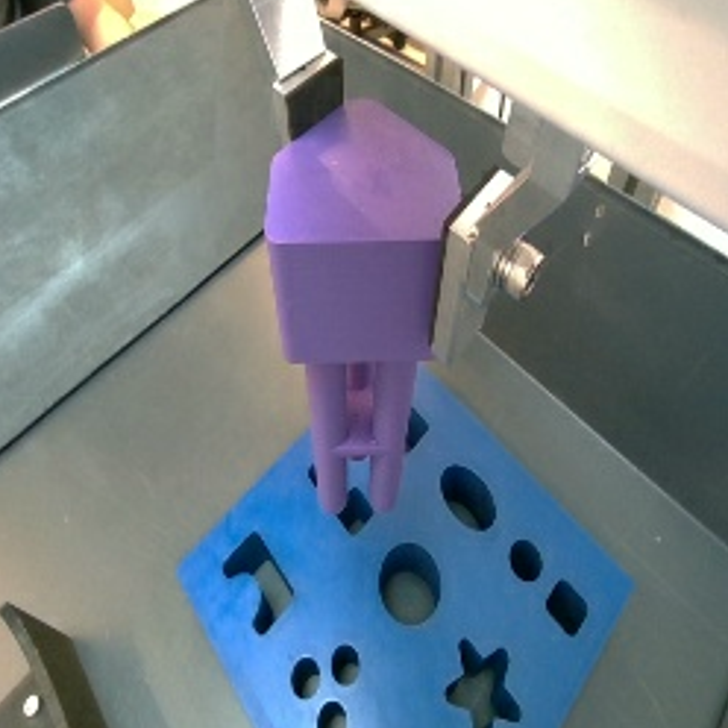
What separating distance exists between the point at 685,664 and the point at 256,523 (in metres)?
0.321

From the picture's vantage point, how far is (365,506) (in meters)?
0.357

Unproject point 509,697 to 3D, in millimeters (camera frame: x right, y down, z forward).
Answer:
(91, 157, 288)

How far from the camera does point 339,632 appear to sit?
0.999 ft

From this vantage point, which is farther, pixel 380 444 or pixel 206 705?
pixel 206 705

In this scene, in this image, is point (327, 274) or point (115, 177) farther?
point (115, 177)

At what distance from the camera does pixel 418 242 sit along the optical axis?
0.401 ft

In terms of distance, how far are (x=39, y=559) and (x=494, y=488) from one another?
381mm

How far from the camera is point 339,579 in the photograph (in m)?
0.321

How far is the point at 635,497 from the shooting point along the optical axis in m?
0.392

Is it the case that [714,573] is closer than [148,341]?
Yes

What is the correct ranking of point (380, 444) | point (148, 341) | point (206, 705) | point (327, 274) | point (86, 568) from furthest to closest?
point (148, 341)
point (86, 568)
point (206, 705)
point (380, 444)
point (327, 274)

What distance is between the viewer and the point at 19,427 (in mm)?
440

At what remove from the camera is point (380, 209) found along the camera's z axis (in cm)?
12.7

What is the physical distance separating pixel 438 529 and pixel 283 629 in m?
0.120

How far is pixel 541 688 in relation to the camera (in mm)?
287

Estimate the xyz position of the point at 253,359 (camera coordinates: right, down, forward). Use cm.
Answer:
(-11.4, -0.4, 47.4)

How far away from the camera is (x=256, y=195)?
563 mm

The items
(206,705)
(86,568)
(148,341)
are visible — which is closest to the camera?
(206,705)

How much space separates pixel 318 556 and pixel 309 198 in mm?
242

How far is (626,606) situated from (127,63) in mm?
549

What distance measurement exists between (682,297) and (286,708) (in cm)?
33.1

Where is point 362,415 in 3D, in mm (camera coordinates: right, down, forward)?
(-1, 16, 196)
